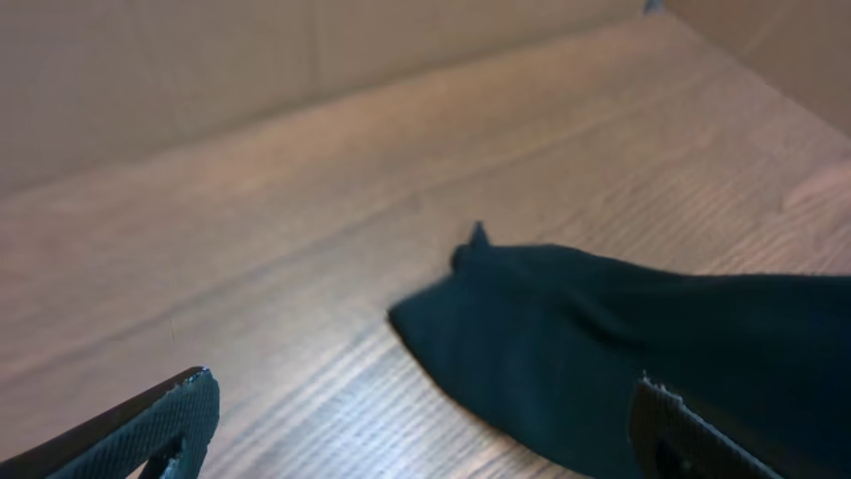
how far forward must the claw go to be level with the black cloth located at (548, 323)
[cm]
Answer: 23.6 cm more.
Tell me whether the black cloth is left or right of the end effector.
Answer: Looks like right.
